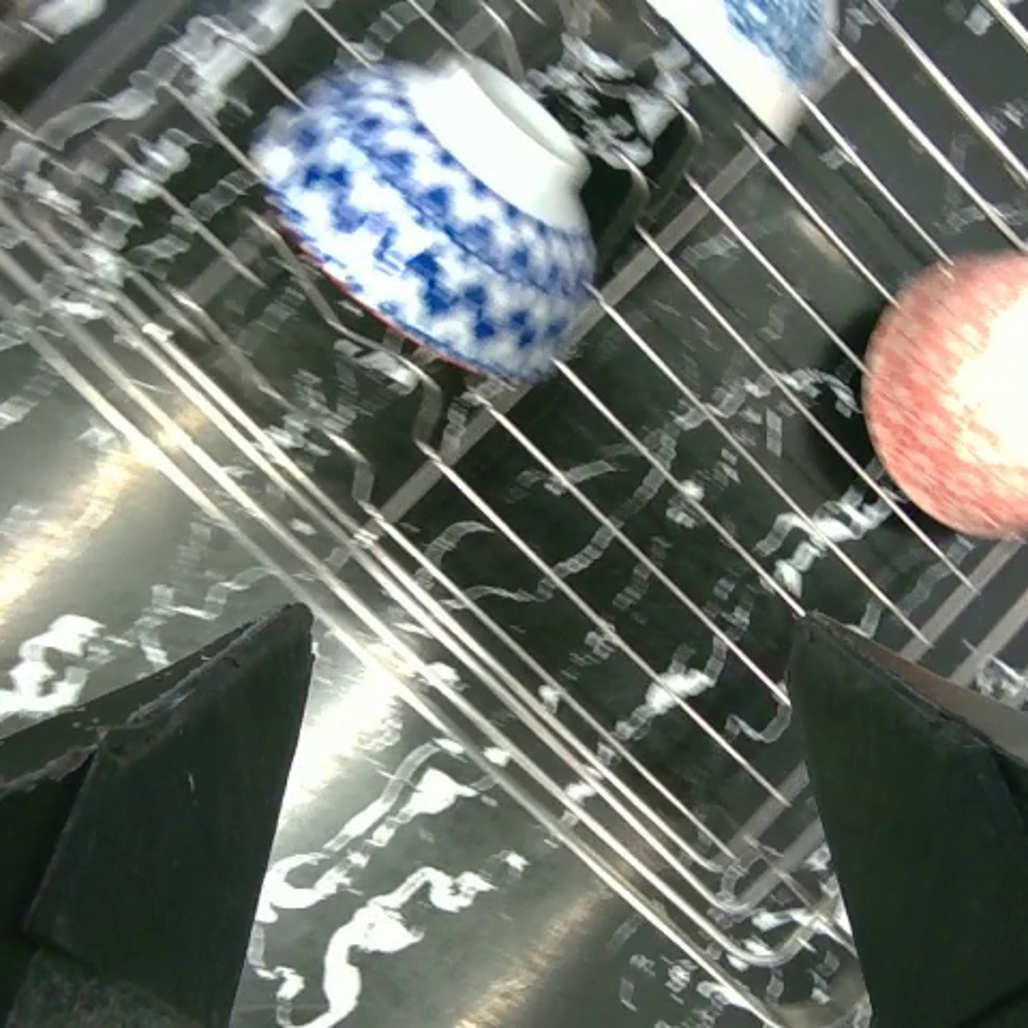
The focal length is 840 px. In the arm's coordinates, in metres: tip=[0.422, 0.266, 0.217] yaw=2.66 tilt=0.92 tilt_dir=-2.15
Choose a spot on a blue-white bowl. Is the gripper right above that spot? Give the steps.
Blue-white bowl: at (422, 183)
Going straight down, the gripper lands at: (488, 592)
Offset right in the picture ≈ -0.024 m
Offset up in the picture ≈ 0.114 m
Picture right, in the arm's axes = (cos(yaw), sin(yaw)) = (cos(2.66), sin(2.66)) = (-0.886, 0.463)
Picture up, in the arm's axes = (-sin(yaw), cos(yaw)) = (-0.463, -0.886)
Move = offset right · picture right + offset up · picture up = -0.024 · (-0.886, 0.463) + 0.114 · (-0.463, -0.886) = (-0.032, -0.112) m
New position = tip + move = (0.422, 0.266) + (-0.032, -0.112) = (0.390, 0.154) m
Distance to move = √((-0.032)² + (-0.112)²) = 0.116 m
Lined up (within 0.02 m)? 0.116 ≥ 0.02, so no
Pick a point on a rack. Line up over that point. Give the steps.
Rack: at (742, 898)
Going straight down, the gripper lands at: (488, 592)
Offset right in the picture ≈ 0.110 m
Offset up in the picture ≈ -0.134 m
Picture right, in the arm's axes = (cos(yaw), sin(yaw)) = (cos(2.66), sin(2.66)) = (-0.886, 0.463)
Picture up, in the arm's axes = (-sin(yaw), cos(yaw)) = (-0.463, -0.886)
Move = offset right · picture right + offset up · picture up = 0.110 · (-0.886, 0.463) + (-0.134) · (-0.463, -0.886) = (-0.035, 0.170) m
New position = tip + move = (0.422, 0.266) + (-0.035, 0.170) = (0.387, 0.436) m
Distance to move = √((-0.035)² + 0.170²) = 0.174 m
Lined up before moving (within 0.02 m)? 0.174 ≥ 0.02, so no
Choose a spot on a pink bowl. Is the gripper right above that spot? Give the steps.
Pink bowl: at (1018, 390)
Going straight down, the gripper lands at: (488, 592)
Offset right in the picture ≈ 0.183 m
Offset up in the picture ≈ 0.071 m
Picture right, in the arm's axes = (cos(yaw), sin(yaw)) = (cos(2.66), sin(2.66)) = (-0.886, 0.463)
Picture up, in the arm's axes = (-sin(yaw), cos(yaw)) = (-0.463, -0.886)
Move = offset right · picture right + offset up · picture up = 0.183 · (-0.886, 0.463) + 0.071 · (-0.463, -0.886) = (-0.195, 0.022) m
New position = tip + move = (0.422, 0.266) + (-0.195, 0.022) = (0.227, 0.288) m
Distance to move = √((-0.195)² + 0.022²) = 0.196 m
Lined up (within 0.02 m)? 0.196 ≥ 0.02, so no
